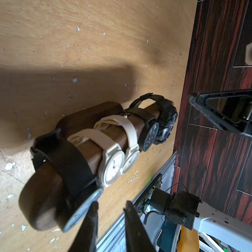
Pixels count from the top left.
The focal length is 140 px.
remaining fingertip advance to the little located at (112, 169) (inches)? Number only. 1.4
